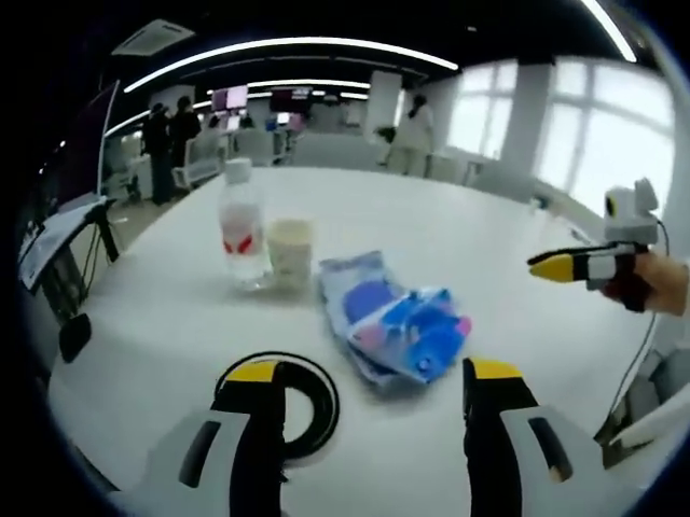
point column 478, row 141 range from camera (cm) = 292.9
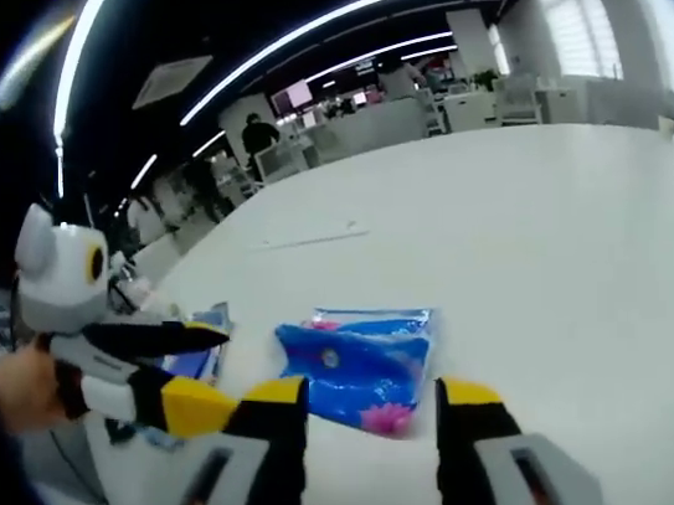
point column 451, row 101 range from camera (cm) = 226.6
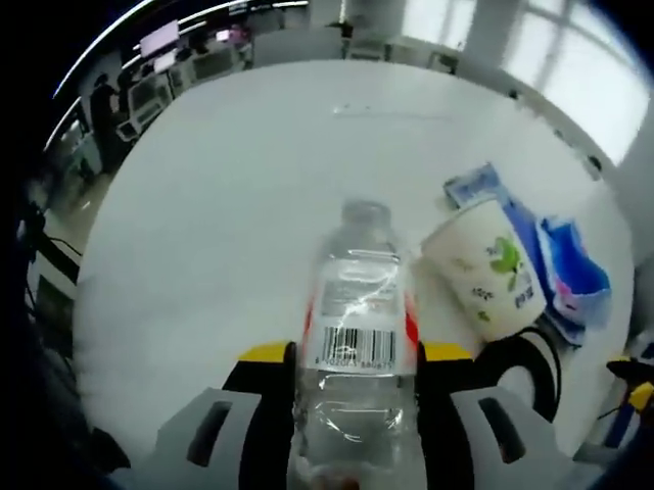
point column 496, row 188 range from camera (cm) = 20.7
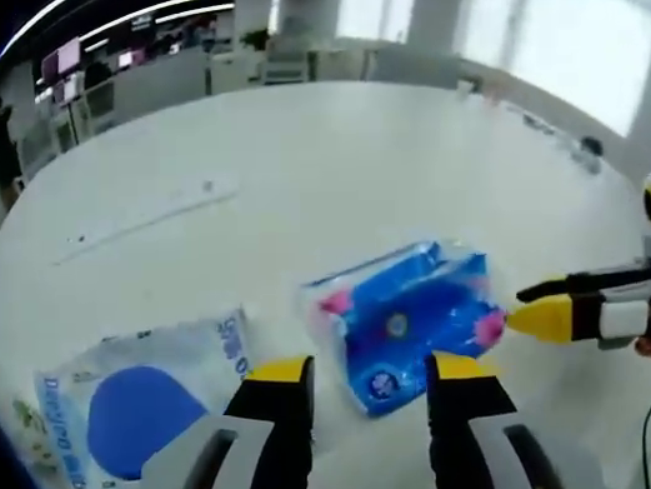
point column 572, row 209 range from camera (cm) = 31.3
